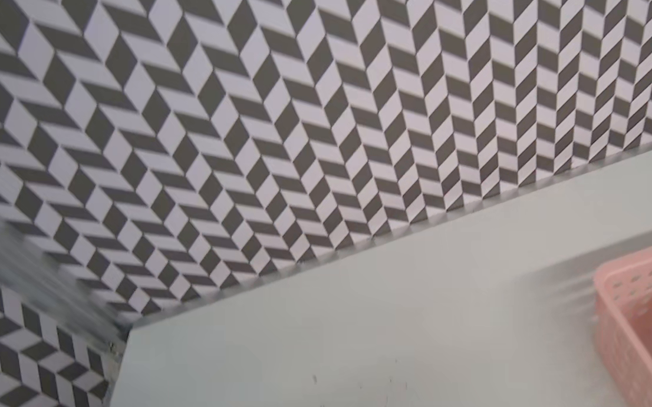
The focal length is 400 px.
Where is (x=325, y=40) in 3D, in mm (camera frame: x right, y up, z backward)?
(6, 134, -393)

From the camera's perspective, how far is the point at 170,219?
19.21 inches

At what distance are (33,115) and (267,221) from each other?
8.11 inches

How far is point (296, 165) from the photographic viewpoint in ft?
1.501

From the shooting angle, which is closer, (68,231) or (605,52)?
(605,52)

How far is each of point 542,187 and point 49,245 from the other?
0.556m

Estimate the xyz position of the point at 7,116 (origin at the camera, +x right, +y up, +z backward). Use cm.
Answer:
(-25.3, 6.0, -42.6)

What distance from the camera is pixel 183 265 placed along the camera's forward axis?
0.522m

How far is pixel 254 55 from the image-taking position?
1.311 feet

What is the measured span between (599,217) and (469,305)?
7.09 inches

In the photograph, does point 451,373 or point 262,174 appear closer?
point 451,373

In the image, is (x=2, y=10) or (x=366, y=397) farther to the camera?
(x=2, y=10)

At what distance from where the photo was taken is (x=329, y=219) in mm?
496

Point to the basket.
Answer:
(632, 321)

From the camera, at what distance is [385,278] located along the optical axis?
432mm

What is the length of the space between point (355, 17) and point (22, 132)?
0.995ft

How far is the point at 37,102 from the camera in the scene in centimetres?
42.0

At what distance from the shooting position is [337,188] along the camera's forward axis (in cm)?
47.4
